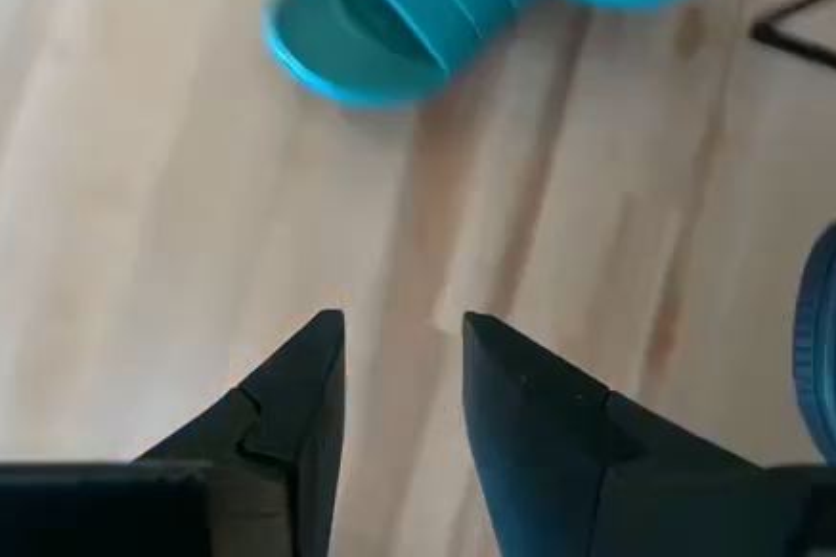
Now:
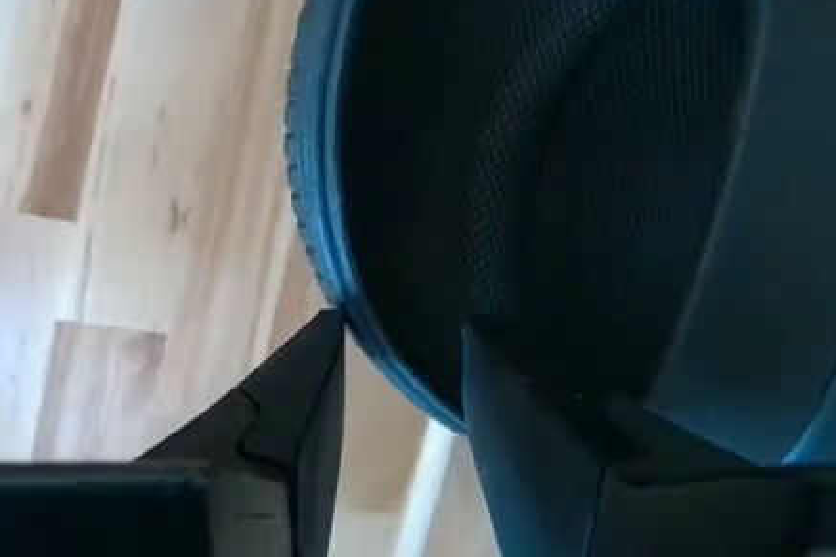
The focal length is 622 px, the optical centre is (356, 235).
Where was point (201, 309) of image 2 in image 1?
hidden
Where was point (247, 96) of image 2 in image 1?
[614, 270]
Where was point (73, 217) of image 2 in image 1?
hidden
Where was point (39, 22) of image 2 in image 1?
[492, 219]
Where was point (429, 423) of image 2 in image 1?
hidden
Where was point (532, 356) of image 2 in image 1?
on the gripper
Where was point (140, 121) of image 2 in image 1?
[546, 284]
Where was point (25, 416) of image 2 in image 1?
[456, 479]
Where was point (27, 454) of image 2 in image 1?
[453, 507]
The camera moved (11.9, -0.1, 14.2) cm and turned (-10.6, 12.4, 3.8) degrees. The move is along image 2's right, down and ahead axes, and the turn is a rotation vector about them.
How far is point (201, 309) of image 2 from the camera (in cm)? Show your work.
Match in image 1: hidden, so can't triangulate
Depth: about 26.8 cm
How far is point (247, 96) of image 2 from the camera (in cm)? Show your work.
Match in image 1: (614, 270)
Lens distortion: small
With the camera's turn undone = (614, 270) rotated by (10.6, -12.4, -3.8) degrees = (466, 143)
Parallax in x = 466 - 247 = 219 px
Pixels from centre = 466 - 356 = 110 px
Depth = (focal length * move right - pixels from centre * move ahead) / parallax = (622 * 11.9 - 110 * 14.2) / 219 = (7401.8 - 1562) / 219 = 5839.8 / 219 = 26.7 cm
